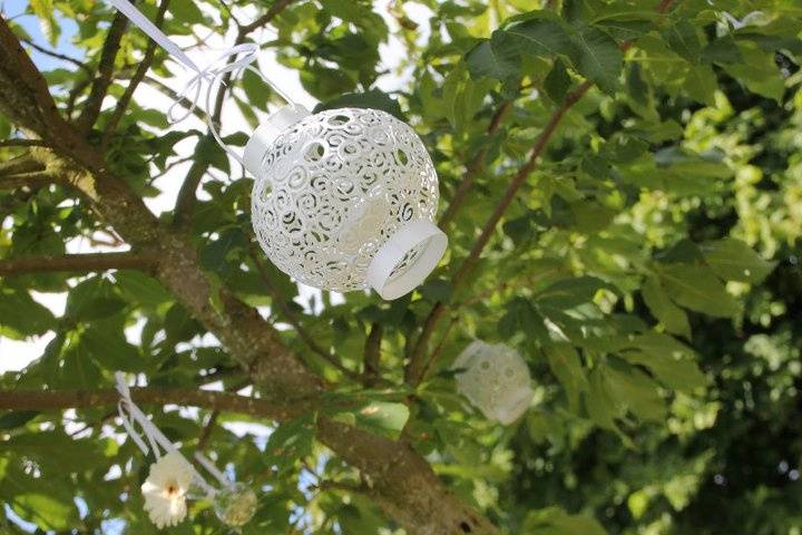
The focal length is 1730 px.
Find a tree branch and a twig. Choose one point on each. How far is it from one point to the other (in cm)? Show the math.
Tree branch: pixel (487, 233), depth ≈ 201.0 cm
Twig: pixel (294, 318), depth ≈ 204.6 cm
Difference across the image ≈ 24.7 cm
Depth difference = 204.6 - 201.0 = 3.6 cm
Distance = √(difference across the image² + depth difference²) = √(24.7² + 3.6²) = 25.0 cm
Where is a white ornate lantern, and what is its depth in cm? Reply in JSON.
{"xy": [344, 198], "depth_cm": 160.7}
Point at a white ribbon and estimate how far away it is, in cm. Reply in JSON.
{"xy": [158, 436], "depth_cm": 181.7}
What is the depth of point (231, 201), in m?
1.951
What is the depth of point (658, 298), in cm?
215.1
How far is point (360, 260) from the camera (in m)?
1.640
